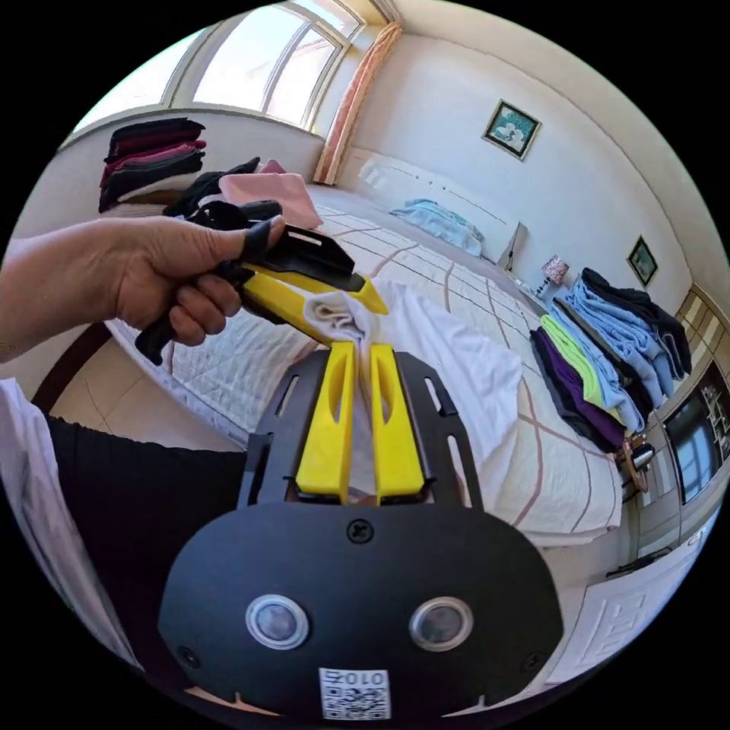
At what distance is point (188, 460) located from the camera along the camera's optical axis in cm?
16.6

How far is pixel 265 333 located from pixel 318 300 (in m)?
0.137

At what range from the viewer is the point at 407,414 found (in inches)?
3.19

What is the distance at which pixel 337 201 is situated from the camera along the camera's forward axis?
3.469 ft

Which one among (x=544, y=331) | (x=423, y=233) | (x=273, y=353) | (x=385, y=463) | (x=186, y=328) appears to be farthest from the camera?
(x=423, y=233)

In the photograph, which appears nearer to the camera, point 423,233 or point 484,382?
point 484,382

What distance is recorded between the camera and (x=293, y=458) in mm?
66

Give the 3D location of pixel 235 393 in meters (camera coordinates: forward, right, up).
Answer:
(0.216, -0.147, -0.023)

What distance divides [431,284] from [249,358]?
0.475m

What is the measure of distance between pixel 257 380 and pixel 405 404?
0.183m

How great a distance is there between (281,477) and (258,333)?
20.7 centimetres

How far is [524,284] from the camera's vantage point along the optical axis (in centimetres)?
157.1

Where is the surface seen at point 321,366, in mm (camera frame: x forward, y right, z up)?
(101, -21, 3)

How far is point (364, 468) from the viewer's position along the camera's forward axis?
218mm

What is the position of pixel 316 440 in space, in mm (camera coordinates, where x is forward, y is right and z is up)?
(72, -17, -24)

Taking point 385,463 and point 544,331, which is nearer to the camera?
point 385,463

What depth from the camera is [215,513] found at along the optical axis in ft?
0.478

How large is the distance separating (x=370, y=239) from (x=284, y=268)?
24.61 inches

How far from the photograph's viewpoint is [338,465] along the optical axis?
65mm

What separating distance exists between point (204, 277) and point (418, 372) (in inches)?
5.76

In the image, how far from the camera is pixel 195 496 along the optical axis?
145 millimetres

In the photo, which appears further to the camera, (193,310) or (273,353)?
(273,353)

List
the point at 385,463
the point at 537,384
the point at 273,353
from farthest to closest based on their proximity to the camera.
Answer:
the point at 537,384
the point at 273,353
the point at 385,463
